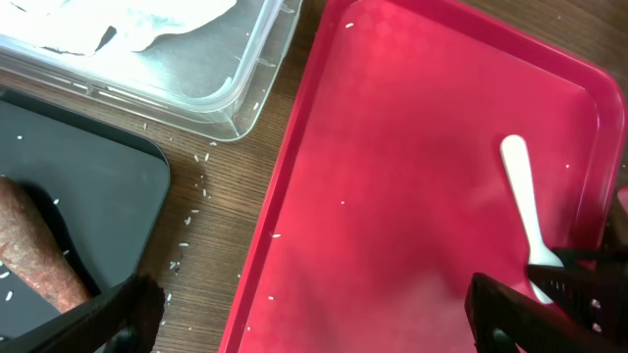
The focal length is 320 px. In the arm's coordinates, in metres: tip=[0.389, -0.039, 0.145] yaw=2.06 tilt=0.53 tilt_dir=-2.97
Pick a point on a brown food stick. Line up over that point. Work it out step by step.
Brown food stick: at (39, 265)
Going straight down, the gripper lands at: (276, 230)
Gap right in the picture: about -0.148 m
Gap up in the picture: about -0.019 m
Picture right, in the arm's axes = (cos(yaw), sin(yaw)) = (cos(2.06), sin(2.06)) = (-0.470, 0.883)
Picture up, in the arm's axes = (-sin(yaw), cos(yaw)) = (-0.883, -0.470)
Move = gap right * picture right + gap up * picture up = -0.148 * (-0.470, 0.883) + (-0.019) * (-0.883, -0.470) = (0.086, -0.122) m
Target = tip + move = (0.389, -0.039) + (0.086, -0.122) = (0.475, -0.161) m
Length of the move = sqrt(0.086^2 + (-0.122)^2) = 0.149 m
Lined up to begin with (within 0.02 m)? 0.149 >= 0.02, so no
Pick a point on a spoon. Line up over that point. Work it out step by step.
Spoon: at (520, 197)
Going straight down, the gripper lands at: (276, 230)
Gap right in the picture: about 0.216 m
Gap up in the picture: about 0.028 m
Picture right, in the arm's axes = (cos(yaw), sin(yaw)) = (cos(2.06), sin(2.06)) = (-0.470, 0.883)
Picture up, in the arm's axes = (-sin(yaw), cos(yaw)) = (-0.883, -0.470)
Move = gap right * picture right + gap up * picture up = 0.216 * (-0.470, 0.883) + 0.028 * (-0.883, -0.470) = (-0.126, 0.178) m
Target = tip + move = (0.389, -0.039) + (-0.126, 0.178) = (0.263, 0.139) m
Length of the move = sqrt((-0.126)^2 + 0.178^2) = 0.218 m
Lined up to begin with (within 0.02 m)? 0.218 >= 0.02, so no
